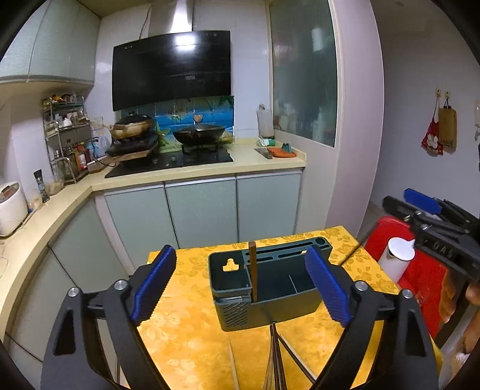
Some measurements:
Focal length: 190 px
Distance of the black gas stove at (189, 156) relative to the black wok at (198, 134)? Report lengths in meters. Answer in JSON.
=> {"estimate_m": 0.196}
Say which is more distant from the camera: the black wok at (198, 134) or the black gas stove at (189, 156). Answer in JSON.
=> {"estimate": "black gas stove"}
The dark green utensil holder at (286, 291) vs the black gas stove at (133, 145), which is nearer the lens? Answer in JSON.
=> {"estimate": "dark green utensil holder"}
